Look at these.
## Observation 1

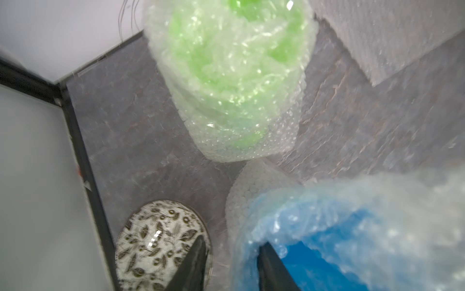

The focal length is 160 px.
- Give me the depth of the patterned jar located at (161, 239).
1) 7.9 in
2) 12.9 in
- 1
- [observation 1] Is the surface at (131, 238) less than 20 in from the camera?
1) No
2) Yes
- 2
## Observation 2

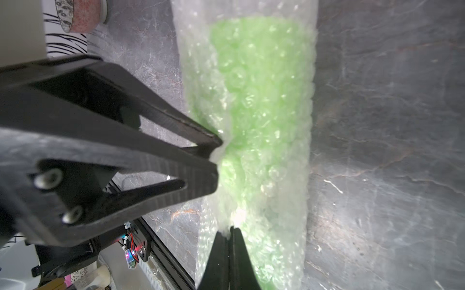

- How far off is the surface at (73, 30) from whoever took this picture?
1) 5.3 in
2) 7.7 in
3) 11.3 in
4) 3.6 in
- 3
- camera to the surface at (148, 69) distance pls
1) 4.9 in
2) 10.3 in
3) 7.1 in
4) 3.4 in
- 2
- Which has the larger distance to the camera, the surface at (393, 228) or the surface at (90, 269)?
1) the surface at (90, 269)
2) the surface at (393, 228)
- 1
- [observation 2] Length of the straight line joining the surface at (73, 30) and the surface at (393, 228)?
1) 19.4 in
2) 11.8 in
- 1
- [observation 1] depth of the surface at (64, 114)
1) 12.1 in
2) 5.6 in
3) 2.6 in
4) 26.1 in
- 1
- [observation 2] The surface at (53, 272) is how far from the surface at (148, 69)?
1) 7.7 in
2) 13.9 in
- 2
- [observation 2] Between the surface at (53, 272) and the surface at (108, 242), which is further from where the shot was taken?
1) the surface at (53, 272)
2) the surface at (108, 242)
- 2
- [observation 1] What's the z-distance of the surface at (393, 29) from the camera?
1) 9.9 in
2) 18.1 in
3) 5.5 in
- 1
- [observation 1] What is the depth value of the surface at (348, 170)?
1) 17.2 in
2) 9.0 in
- 2
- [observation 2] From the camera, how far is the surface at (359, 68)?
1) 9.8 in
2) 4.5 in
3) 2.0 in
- 2
